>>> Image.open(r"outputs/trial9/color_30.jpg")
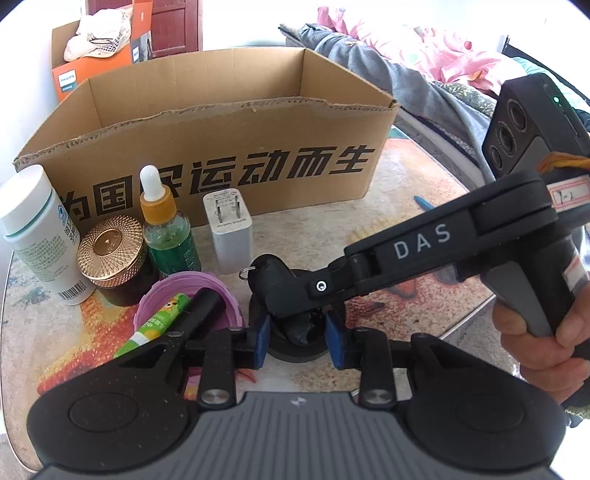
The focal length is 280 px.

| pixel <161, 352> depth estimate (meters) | 0.085 |
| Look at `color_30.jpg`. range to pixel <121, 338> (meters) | 0.164 |
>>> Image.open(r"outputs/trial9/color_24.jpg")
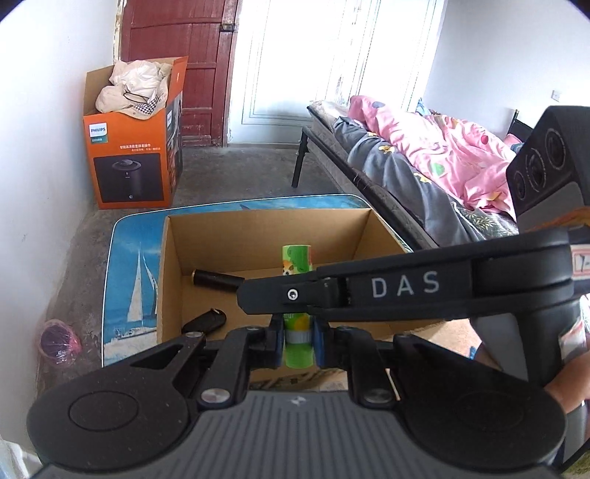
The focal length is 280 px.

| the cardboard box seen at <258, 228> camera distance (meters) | 0.395 |
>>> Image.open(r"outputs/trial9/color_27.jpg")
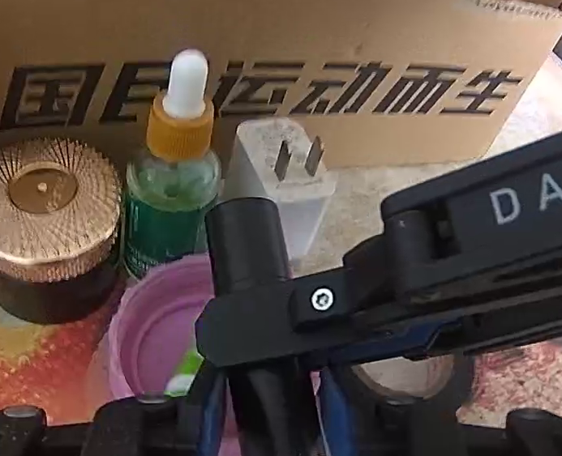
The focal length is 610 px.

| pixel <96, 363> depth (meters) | 0.208 |
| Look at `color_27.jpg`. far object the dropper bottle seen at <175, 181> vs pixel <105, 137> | pixel <105, 137> |
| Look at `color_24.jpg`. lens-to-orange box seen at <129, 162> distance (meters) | 1.101 |
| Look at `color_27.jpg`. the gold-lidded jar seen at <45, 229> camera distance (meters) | 0.187 |
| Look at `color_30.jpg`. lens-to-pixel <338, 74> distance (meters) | 0.258 |
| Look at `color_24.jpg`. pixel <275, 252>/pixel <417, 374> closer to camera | pixel <417, 374> |
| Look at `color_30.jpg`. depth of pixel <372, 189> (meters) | 0.298 |
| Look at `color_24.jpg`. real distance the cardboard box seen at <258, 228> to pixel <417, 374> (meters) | 0.346 |
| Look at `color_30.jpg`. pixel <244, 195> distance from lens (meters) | 0.225 |
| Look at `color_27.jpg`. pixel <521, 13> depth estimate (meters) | 0.244 |
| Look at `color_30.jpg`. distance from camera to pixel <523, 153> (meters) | 0.098 |
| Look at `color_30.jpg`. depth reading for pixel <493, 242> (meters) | 0.071 |
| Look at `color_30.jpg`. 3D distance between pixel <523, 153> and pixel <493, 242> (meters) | 0.076 |
